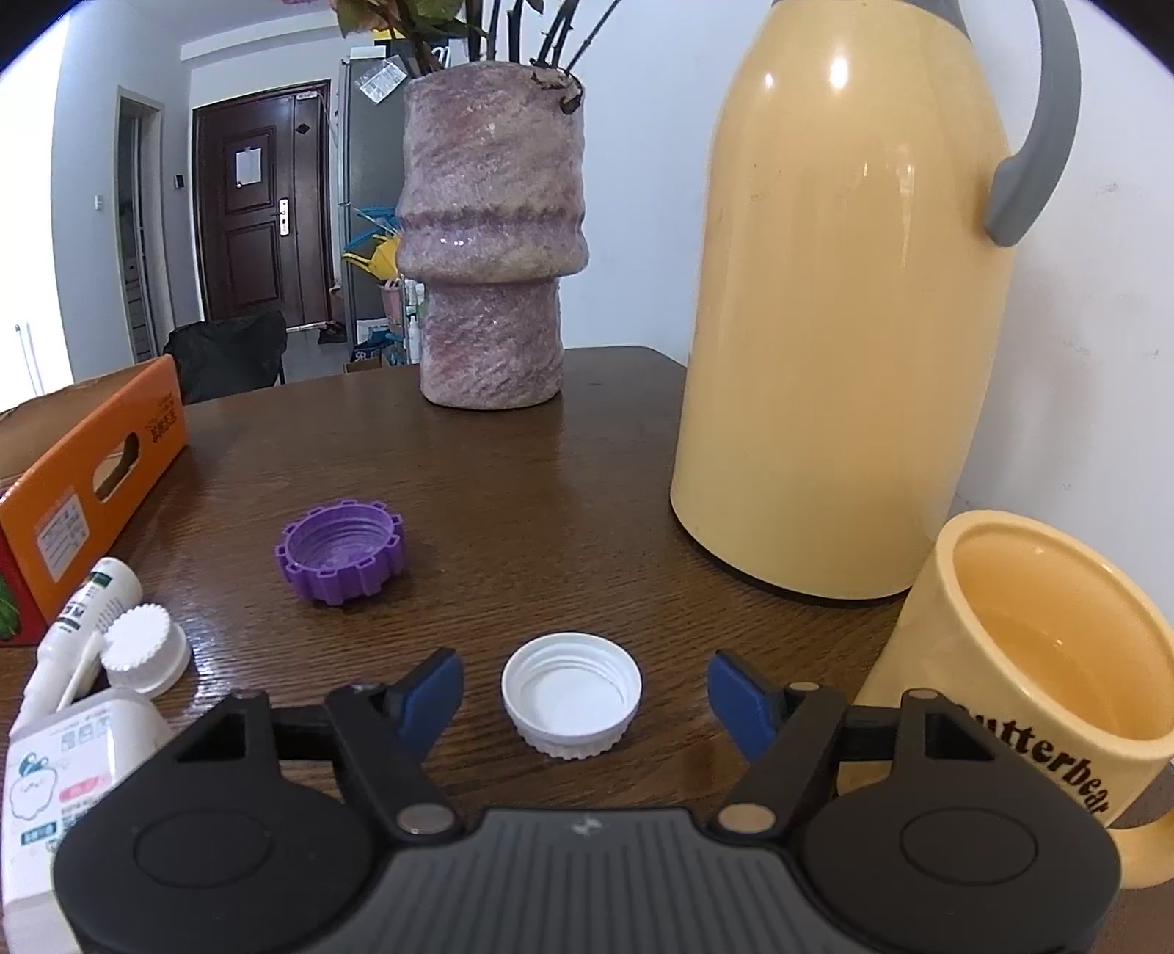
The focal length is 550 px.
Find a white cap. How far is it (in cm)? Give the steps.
Pixel: (570, 693)
Opposite edges: (502, 696), (641, 696)
Apparent span = 641 - 502 = 139 px
Real span ~ 4.1 cm
Distance = focal length * real span / apparent span = 550 * 4.1 / 139 = 16.2 cm
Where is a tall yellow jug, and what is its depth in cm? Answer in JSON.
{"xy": [844, 293], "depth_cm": 15.6}
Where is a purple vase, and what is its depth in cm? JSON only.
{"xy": [491, 241], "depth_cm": 29.5}
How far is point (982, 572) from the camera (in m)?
0.133
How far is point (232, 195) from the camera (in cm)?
301.7
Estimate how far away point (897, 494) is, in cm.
18.5
